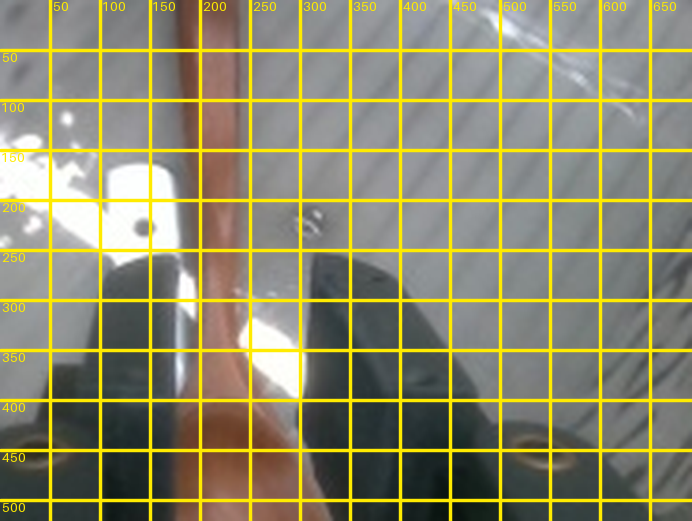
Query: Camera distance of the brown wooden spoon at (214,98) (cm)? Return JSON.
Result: {"estimate_cm": 19.7}
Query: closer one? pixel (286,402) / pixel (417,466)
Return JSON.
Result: {"estimate": "pixel (417,466)"}
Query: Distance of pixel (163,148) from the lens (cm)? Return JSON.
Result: {"estimate_cm": 19.8}
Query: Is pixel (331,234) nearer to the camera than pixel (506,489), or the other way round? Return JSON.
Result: {"estimate": "pixel (506,489)"}
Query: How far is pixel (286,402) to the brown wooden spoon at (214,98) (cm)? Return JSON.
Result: {"estimate_cm": 7.5}
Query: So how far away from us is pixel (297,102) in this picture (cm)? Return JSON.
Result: {"estimate_cm": 20.9}
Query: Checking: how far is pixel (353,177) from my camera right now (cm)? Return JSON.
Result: {"estimate_cm": 20.7}
